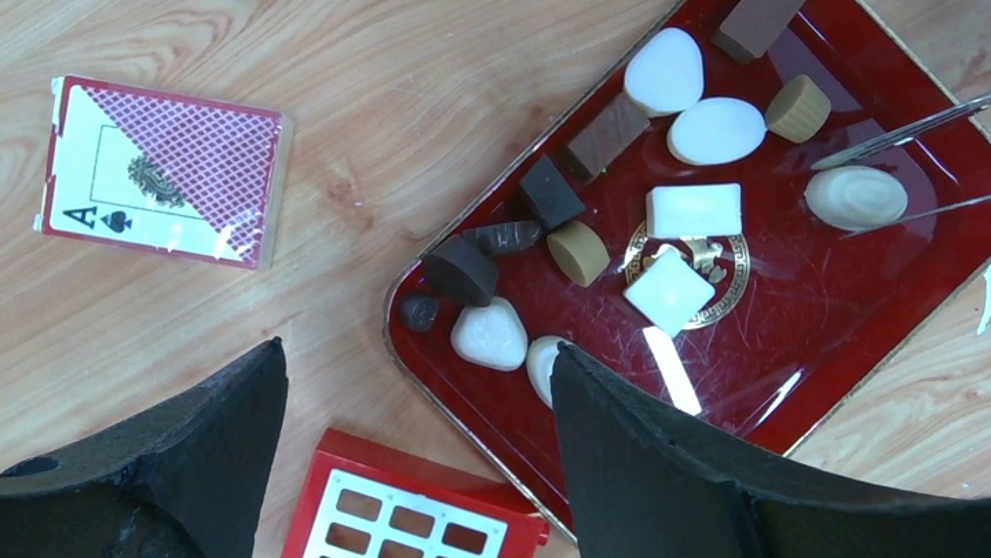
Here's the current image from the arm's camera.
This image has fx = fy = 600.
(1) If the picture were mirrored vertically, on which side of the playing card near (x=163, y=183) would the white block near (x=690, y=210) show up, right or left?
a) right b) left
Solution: a)
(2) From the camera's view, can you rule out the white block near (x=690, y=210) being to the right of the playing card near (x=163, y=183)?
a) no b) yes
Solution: a)
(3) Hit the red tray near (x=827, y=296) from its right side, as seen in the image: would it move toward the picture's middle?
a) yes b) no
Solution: a)
